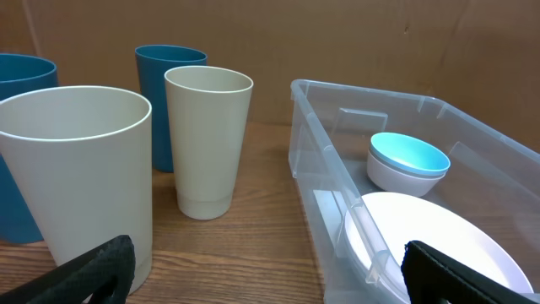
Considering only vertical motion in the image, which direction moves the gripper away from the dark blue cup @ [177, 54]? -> down
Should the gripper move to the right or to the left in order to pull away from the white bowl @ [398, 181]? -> left
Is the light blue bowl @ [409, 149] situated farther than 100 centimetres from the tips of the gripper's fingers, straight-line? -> nope
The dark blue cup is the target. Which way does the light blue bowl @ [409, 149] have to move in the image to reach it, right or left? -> left
